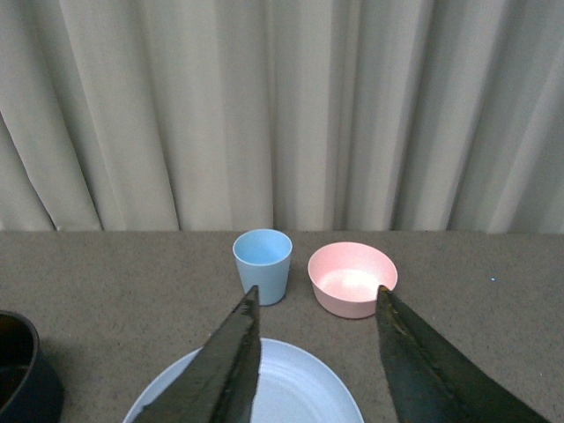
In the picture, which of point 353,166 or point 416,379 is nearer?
point 416,379

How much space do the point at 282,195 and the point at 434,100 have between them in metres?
0.29

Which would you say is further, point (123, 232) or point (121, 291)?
point (123, 232)

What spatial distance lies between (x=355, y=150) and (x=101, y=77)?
401 millimetres

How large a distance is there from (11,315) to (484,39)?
66.2cm

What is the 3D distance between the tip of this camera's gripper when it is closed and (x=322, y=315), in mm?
384

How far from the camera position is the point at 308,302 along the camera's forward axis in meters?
0.49

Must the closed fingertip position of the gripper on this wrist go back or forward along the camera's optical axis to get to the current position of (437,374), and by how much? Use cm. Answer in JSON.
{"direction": "back", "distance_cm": 3.3}

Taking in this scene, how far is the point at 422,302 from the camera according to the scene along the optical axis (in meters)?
0.48

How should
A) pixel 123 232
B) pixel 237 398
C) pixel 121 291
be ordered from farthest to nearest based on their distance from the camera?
pixel 123 232, pixel 121 291, pixel 237 398

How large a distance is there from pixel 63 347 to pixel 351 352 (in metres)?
0.35

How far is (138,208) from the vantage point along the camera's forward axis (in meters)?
0.61

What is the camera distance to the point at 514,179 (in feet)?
1.91

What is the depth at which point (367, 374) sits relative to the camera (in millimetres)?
391

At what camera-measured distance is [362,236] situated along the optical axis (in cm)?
63.0

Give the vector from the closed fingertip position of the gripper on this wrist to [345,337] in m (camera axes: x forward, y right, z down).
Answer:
(0.335, 0.071, 0.128)

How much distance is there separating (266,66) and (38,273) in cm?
47.5

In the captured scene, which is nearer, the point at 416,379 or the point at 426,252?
the point at 416,379

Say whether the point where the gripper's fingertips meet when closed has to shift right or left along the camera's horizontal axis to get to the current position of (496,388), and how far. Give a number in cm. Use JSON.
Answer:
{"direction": "right", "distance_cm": 3.2}

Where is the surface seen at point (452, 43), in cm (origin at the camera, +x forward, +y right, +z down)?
(50.0, 24.4, -24.8)

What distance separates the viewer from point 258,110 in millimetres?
530

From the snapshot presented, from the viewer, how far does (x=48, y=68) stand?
1.650 ft

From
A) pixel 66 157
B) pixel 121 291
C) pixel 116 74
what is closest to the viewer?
pixel 116 74

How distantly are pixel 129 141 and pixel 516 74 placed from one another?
23.55 inches

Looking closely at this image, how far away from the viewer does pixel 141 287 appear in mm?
514

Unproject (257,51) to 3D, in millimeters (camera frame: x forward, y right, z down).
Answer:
(487, -35, -229)

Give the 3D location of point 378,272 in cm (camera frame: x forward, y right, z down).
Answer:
(50.6, 13.8, 8.2)
